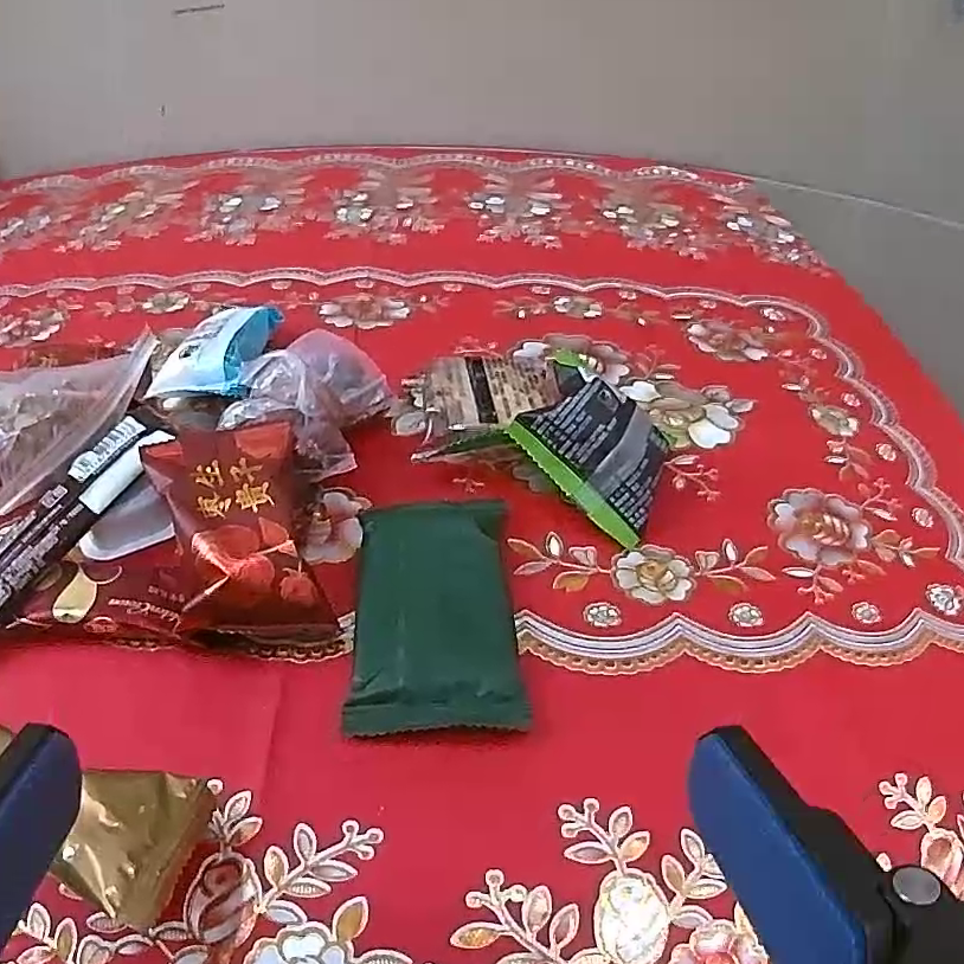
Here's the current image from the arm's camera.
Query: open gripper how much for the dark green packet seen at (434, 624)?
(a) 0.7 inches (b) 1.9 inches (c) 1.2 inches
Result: (b)
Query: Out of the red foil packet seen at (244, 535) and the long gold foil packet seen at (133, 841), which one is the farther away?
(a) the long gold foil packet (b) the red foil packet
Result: (b)
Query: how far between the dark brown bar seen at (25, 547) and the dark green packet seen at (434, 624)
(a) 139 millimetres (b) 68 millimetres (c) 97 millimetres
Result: (a)
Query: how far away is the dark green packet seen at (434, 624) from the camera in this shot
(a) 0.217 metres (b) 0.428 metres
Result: (a)
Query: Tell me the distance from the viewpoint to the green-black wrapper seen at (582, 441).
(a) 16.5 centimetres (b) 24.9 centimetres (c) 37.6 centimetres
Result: (b)
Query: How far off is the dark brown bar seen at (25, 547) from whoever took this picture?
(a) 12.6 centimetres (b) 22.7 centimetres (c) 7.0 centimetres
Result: (b)
